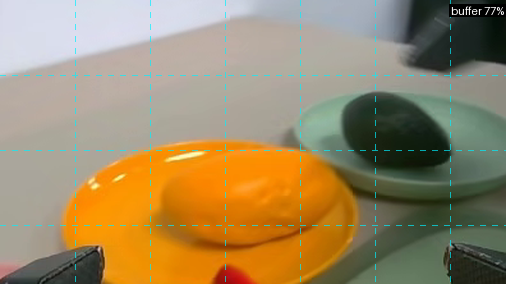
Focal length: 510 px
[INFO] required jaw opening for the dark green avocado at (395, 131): 78 mm
